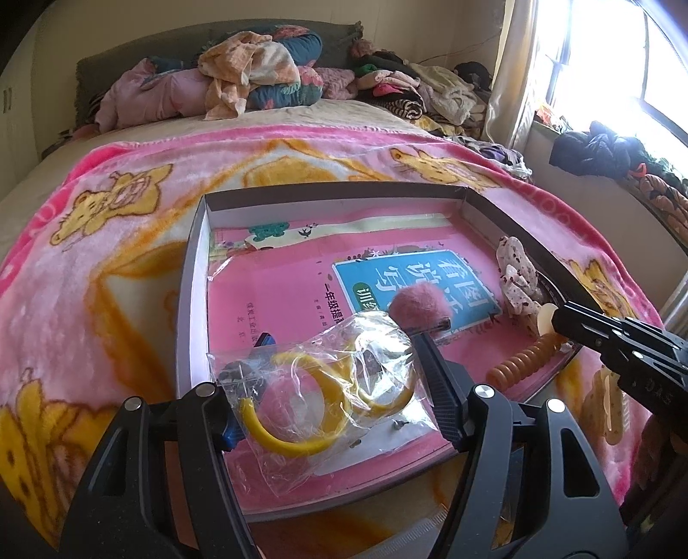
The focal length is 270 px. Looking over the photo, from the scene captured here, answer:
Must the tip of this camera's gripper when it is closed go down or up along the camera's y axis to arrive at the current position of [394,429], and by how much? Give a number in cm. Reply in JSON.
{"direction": "down", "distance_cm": 3.9}

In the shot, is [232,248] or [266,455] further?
[232,248]

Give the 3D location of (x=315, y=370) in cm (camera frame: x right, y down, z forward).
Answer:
(-1.0, 3.4, 8.9)

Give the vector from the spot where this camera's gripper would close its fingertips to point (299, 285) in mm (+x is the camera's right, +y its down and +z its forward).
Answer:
(-30, -26, 53)

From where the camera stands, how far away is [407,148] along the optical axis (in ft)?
1.65

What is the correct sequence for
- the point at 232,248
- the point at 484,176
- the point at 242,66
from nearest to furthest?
1. the point at 232,248
2. the point at 484,176
3. the point at 242,66

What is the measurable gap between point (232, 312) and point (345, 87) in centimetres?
165.9

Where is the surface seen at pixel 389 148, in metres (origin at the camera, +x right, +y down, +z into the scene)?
(0.093, -0.247, 0.479)

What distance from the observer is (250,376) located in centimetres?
8.1

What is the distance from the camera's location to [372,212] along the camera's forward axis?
0.27 meters

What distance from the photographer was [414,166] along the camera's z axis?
1.416ft

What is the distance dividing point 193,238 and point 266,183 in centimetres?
17.4

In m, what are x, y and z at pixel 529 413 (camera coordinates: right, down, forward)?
(0.063, 0.047, 0.063)

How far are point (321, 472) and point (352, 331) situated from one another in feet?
0.23

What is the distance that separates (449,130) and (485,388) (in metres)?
1.74

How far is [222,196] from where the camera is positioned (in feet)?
0.68

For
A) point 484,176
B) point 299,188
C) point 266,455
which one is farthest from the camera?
point 484,176

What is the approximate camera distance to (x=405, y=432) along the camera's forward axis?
109mm

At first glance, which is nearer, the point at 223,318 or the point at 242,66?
the point at 223,318

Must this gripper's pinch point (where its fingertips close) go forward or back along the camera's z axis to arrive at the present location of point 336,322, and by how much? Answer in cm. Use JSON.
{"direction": "forward", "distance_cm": 3.4}

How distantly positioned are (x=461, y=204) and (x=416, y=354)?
263 millimetres

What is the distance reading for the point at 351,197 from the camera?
25.5cm

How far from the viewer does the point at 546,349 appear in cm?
12.5

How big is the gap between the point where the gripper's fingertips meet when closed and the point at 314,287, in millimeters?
62

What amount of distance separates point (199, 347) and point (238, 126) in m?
0.71

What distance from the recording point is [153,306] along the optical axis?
14.9 cm

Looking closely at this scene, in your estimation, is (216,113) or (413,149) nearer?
(413,149)
